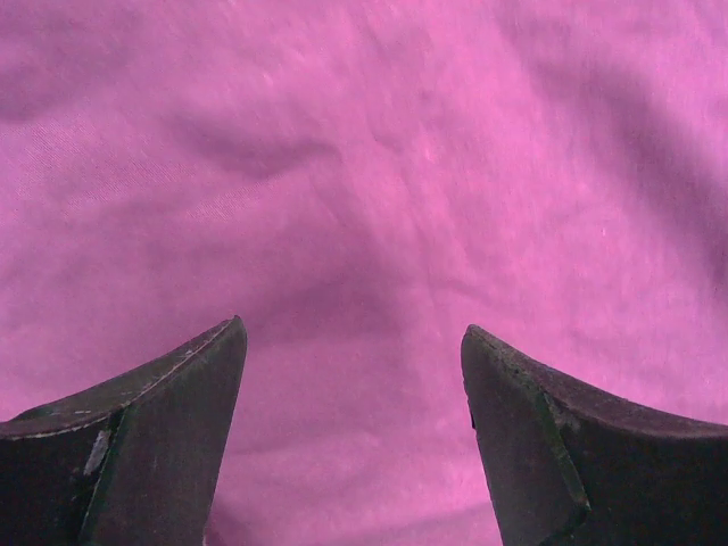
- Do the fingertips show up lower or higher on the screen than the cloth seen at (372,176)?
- Lower
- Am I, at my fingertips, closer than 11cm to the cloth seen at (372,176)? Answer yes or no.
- Yes
